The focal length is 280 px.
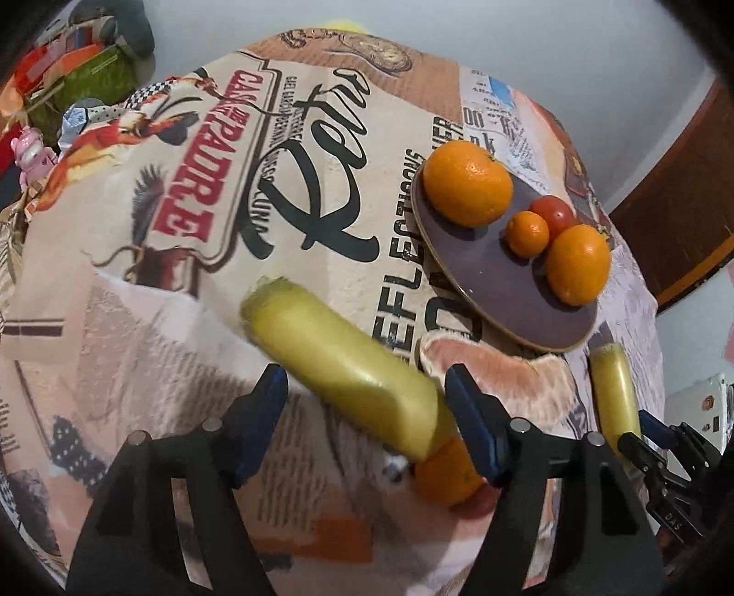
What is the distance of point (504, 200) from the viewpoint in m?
0.170

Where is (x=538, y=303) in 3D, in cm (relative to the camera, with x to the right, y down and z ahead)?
(13.2, 0.6, 19.1)

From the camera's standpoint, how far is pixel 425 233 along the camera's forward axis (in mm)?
166

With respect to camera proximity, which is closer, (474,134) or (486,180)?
(486,180)

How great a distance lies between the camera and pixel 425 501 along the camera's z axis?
0.364 feet

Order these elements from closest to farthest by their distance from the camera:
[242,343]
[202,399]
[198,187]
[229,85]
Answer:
1. [202,399]
2. [242,343]
3. [198,187]
4. [229,85]

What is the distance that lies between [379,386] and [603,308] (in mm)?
267

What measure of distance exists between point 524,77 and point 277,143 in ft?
4.518

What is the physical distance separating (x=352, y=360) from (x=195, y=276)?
9.0 centimetres

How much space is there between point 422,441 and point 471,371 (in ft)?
0.149

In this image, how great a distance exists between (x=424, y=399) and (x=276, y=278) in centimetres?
10.0

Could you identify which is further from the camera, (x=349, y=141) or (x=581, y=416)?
(x=349, y=141)

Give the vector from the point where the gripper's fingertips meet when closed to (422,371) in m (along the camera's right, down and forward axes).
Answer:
(0.030, 0.006, 0.018)

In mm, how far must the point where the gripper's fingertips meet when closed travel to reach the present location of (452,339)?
51

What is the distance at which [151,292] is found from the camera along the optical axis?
12.2 centimetres

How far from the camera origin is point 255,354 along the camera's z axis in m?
0.131

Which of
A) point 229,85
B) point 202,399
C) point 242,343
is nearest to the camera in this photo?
point 202,399

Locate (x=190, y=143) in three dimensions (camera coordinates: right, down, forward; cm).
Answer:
(-13.2, -11.3, 15.6)

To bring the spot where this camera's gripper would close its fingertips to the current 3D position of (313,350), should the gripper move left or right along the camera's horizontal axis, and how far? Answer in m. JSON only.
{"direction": "left", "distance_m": 0.024}

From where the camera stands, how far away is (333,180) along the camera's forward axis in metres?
0.190

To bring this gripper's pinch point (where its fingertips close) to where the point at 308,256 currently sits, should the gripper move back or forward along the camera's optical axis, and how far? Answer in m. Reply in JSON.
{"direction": "forward", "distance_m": 0.031}

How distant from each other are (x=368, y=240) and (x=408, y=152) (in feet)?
0.407

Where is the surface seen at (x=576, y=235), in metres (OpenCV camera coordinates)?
(0.154, -0.044, 0.164)

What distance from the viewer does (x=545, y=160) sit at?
1.071ft

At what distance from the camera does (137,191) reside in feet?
0.440

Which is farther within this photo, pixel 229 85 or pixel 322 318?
pixel 229 85

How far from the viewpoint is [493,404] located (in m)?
0.084
